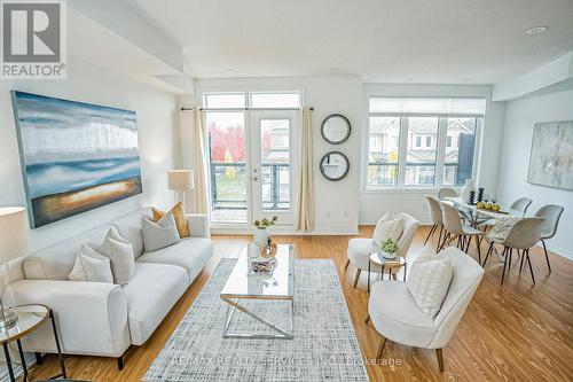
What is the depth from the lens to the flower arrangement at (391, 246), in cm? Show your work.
Opposite edges: (380, 246), (399, 246)
Real size across the line of sight ≈ 18.7 cm
Size in the image = 399 − 380 = 19 px
Focal length ≈ 280 px
Distance = focal length × real size ÷ size in the image = 280 × 18.7 ÷ 19 = 275.6 cm
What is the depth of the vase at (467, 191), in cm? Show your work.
Opposite edges: (473, 179), (462, 202)
Real size across the line of sight ≈ 40.5 cm
Size in the image = √((473 − 462)² + (202 − 179)²) = 25 px
Distance = focal length × real size ÷ size in the image = 280 × 40.5 ÷ 25 = 453.6 cm
